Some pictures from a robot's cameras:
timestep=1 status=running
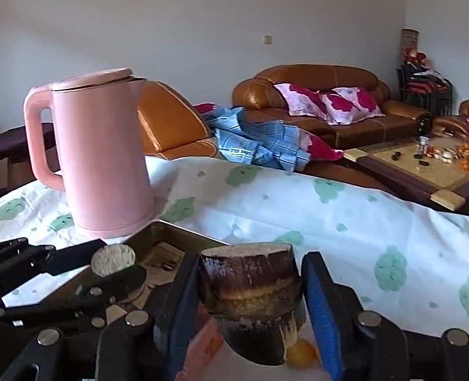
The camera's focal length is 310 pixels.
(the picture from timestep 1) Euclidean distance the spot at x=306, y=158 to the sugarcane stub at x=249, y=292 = 147 centimeters
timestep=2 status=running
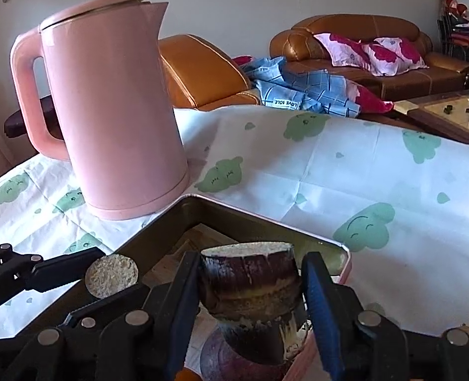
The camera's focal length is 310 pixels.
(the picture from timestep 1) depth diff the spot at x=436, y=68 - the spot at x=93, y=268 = 316 centimeters
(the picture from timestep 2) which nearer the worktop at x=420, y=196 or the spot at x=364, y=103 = The worktop at x=420, y=196
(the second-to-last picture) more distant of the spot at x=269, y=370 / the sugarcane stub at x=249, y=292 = The spot at x=269, y=370
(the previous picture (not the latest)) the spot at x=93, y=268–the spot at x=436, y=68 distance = 466 centimeters
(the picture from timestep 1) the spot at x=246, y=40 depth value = 264 centimeters
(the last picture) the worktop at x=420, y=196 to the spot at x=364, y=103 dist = 128 centimeters
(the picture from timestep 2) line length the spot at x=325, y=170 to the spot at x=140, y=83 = 21 centimeters
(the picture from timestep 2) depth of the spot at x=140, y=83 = 27 centimeters
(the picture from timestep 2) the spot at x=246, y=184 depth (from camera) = 34 centimeters
